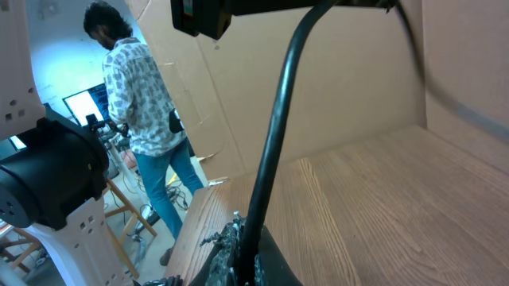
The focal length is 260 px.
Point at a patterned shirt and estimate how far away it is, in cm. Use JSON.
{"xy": [140, 106], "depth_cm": 152.8}
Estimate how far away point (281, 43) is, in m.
0.785
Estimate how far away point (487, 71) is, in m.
0.531
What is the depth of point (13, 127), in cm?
23.4
